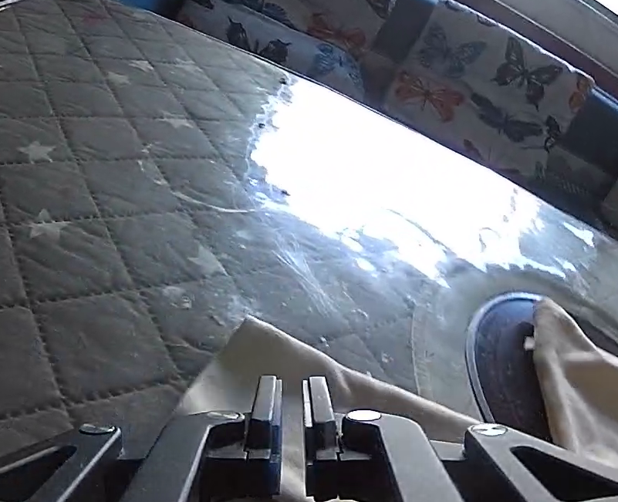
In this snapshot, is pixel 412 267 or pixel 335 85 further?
pixel 335 85

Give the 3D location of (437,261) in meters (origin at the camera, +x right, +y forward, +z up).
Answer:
(0.095, 0.418, -0.008)

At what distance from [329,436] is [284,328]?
0.184m

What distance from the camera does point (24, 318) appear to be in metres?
0.226

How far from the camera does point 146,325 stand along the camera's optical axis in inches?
10.01

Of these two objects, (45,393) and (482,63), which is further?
(482,63)

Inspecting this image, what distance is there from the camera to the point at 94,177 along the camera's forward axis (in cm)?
32.3

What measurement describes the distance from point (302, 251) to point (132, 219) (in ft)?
0.345

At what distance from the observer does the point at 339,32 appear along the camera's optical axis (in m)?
1.725

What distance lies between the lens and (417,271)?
1.293ft

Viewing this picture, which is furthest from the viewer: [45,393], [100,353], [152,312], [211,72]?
[211,72]

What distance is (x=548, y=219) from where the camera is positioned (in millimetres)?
600

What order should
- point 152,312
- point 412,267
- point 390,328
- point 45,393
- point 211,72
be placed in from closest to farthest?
point 45,393
point 152,312
point 390,328
point 412,267
point 211,72

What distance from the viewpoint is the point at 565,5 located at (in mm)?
2315

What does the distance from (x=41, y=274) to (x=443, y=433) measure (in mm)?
213

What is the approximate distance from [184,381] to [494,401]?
18.6 centimetres

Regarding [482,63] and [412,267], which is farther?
[482,63]

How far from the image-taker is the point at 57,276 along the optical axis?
0.828 ft

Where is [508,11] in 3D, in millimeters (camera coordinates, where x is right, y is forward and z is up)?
(783, 2006, 931)

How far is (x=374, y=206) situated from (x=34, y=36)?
13.00 inches

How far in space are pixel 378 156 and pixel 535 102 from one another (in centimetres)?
149.1

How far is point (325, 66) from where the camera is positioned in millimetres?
1651

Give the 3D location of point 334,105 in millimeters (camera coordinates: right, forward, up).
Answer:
(27, 581, 151)
